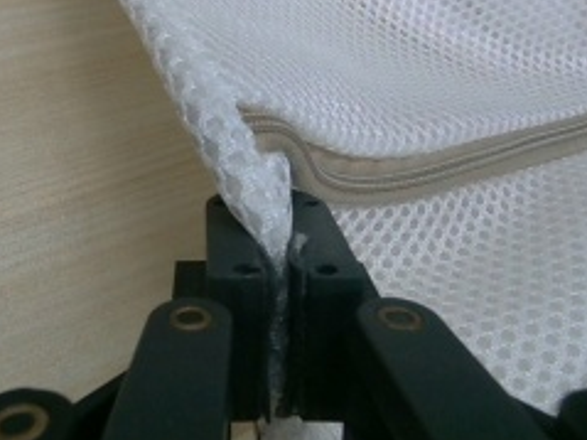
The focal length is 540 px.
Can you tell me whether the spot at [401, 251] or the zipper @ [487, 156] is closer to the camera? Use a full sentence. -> Between the zipper @ [487, 156] and the spot at [401, 251], the nearer to the camera turns out to be the spot at [401, 251].
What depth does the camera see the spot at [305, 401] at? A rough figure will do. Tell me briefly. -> The spot at [305, 401] is at a depth of 8 centimeters.
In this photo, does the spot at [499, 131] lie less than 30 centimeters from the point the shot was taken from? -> Yep
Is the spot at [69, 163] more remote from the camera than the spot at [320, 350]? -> Yep
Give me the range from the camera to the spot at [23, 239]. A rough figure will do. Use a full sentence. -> The spot at [23, 239] appears at a camera distance of 12 centimeters.
